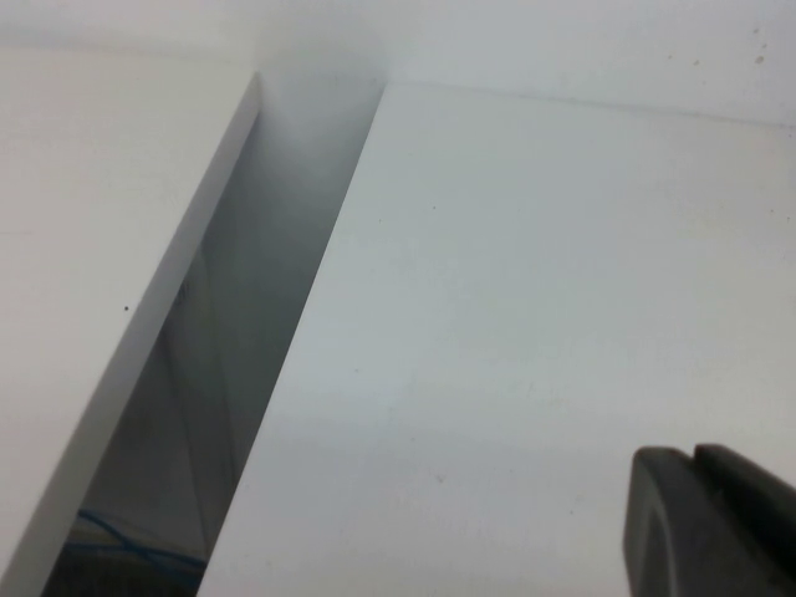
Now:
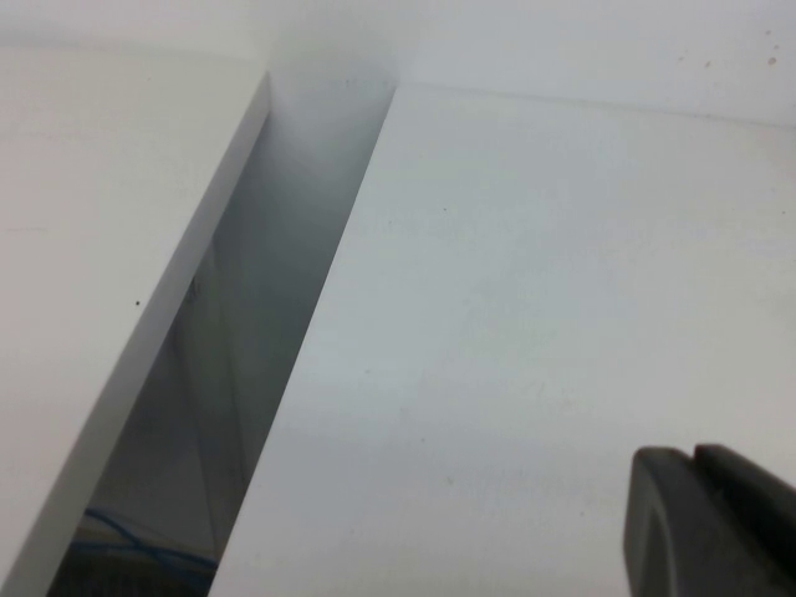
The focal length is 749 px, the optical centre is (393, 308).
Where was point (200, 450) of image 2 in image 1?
[191, 451]
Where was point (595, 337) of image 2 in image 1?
[585, 337]
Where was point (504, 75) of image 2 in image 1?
[494, 73]
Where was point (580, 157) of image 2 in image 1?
[570, 156]
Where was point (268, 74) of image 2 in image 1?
[257, 72]
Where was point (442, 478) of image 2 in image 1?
[431, 479]
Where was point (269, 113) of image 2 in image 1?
[259, 113]
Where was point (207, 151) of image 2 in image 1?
[195, 150]
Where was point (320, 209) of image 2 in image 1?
[310, 208]
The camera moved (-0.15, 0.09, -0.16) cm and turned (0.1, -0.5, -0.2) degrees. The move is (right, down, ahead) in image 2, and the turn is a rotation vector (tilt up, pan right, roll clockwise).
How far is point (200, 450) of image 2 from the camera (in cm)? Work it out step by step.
Same point in image 1: (191, 451)
Lens distortion: small
With the camera's turn undone = (191, 451) rotated by (-0.1, 0.5, 0.2) degrees = (197, 451)
Disparity in x = 197 − 200 = -3 px, too small to triangulate
Depth ≈ 74.7 cm
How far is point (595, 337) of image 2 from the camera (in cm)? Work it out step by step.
Same point in image 1: (585, 337)
Lens distortion: small
With the camera's turn undone = (585, 337) rotated by (-0.1, 0.5, 0.2) degrees = (592, 339)
Disparity in x = 592 − 595 = -3 px, too small to triangulate
Depth ≈ 35.7 cm
